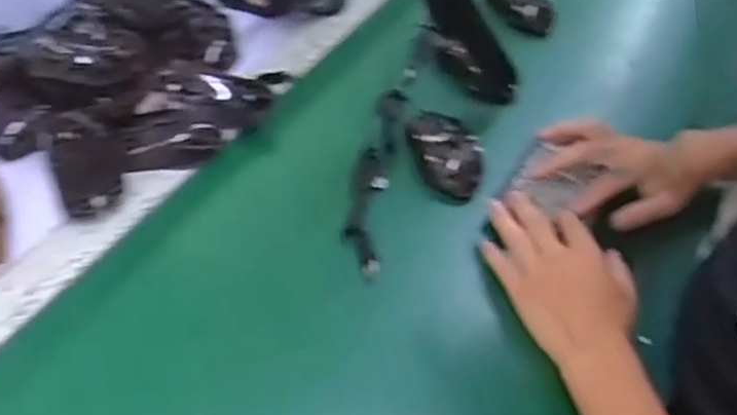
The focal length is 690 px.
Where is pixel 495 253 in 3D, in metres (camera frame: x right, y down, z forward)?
(0.114, 0.041, 0.625)

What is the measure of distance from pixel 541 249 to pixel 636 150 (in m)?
0.15

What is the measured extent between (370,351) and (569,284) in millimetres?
169

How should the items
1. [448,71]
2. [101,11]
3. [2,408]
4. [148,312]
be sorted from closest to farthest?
[2,408]
[148,312]
[101,11]
[448,71]

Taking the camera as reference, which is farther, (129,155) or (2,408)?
(129,155)

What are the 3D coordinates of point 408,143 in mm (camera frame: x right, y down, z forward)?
(41, -67, 716)

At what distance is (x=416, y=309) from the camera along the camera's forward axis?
0.59 metres

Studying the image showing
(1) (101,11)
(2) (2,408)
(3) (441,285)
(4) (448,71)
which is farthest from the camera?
(4) (448,71)

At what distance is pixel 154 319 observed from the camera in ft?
1.76

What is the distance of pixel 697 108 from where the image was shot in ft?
2.83

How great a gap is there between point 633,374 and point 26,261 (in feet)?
1.59

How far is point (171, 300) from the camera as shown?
1.785ft

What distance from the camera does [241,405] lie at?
509 millimetres

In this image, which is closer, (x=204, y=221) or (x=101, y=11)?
(x=204, y=221)

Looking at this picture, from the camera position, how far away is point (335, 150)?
68.1cm

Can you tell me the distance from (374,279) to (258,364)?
137mm

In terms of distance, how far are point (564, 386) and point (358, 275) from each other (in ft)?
0.61

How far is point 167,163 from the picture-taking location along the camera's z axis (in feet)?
2.16

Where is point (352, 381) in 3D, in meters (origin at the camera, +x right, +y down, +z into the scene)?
(-0.013, 0.131, 0.523)

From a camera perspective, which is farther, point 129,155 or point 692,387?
point 129,155

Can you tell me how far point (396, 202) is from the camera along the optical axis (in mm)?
670

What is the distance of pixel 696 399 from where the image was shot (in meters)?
0.54

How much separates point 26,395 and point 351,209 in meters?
0.31
